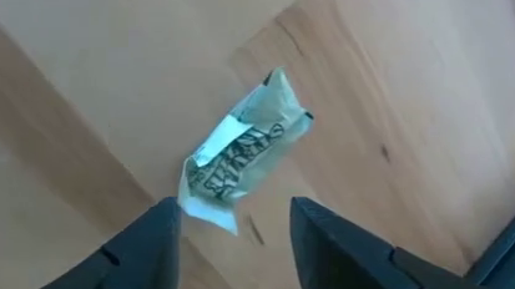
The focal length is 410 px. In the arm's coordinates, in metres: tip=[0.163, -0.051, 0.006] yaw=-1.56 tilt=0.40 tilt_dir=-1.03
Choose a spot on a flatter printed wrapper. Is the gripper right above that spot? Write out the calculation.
Flatter printed wrapper: pixel (267, 121)
Going straight down, the gripper lands at: (218, 202)
Offset right in the image ≈ 0.015 m
Offset up in the image ≈ 0.025 m
Image right, in the arm's axes = (cos(yaw), sin(yaw)) = (cos(-1.56), sin(-1.56)) = (0.011, -1.000)
Image up, in the arm's axes = (-sin(yaw), cos(yaw)) = (1.000, 0.011)
Move = offset right × image right + offset up × image up = 0.015 × (0.011, -1.000) + 0.025 × (1.000, 0.011) = (0.025, -0.015) m
Goal = tip + move = (0.163, -0.051) + (0.025, -0.015) = (0.188, -0.066) m
Distance to move = √(0.025² + (-0.015)²) = 0.029 m
Lined up (within 0.02 m)? 0.029 ≥ 0.02, so no
